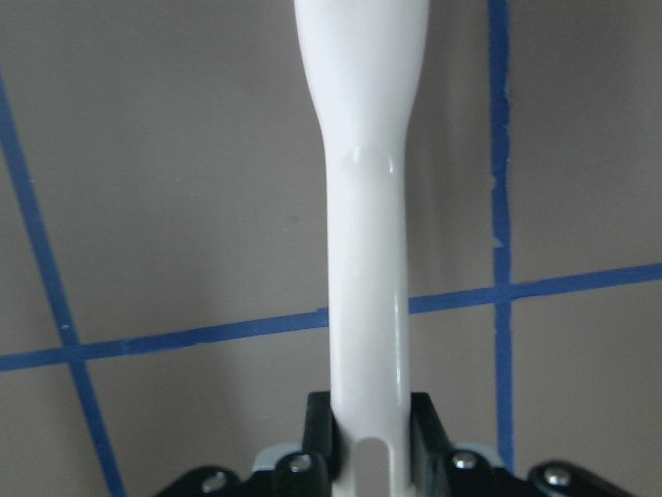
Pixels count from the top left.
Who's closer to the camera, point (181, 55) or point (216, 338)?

point (181, 55)

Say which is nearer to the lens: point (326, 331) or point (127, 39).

point (127, 39)

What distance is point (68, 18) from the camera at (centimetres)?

22

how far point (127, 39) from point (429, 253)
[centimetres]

18

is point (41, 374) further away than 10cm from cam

yes

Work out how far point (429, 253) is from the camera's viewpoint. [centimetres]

26

